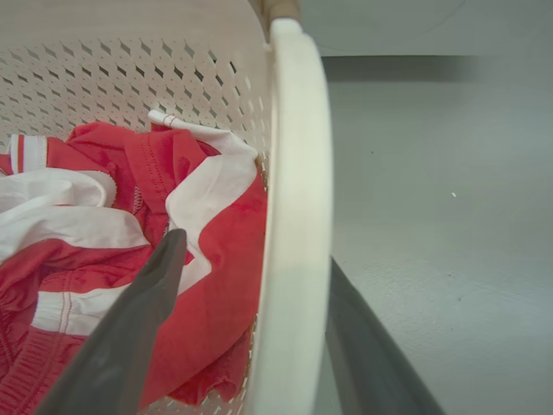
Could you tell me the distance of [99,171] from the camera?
0.589 ft

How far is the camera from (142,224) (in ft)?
0.617

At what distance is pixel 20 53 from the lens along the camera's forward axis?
18.2cm

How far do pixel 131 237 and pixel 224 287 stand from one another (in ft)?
0.273

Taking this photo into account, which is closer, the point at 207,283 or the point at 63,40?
the point at 207,283

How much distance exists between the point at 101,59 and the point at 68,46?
0.022 m

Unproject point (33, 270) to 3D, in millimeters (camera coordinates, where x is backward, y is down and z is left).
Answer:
(-136, 32, 128)

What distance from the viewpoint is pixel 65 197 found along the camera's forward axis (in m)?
0.153

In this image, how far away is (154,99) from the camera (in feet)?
0.627

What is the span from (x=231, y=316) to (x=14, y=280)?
0.368 ft

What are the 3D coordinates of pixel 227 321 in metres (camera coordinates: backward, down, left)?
(-0.123, 0.051, 0.022)

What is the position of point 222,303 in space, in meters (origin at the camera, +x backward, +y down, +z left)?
(-0.125, 0.043, 0.025)

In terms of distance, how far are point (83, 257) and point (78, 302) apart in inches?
1.15

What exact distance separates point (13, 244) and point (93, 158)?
3.17 inches

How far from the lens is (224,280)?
12.7cm

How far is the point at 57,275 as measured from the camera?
0.475 feet

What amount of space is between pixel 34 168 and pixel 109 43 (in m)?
0.092

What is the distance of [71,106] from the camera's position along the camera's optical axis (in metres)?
0.209

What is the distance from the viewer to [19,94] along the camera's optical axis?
0.200m
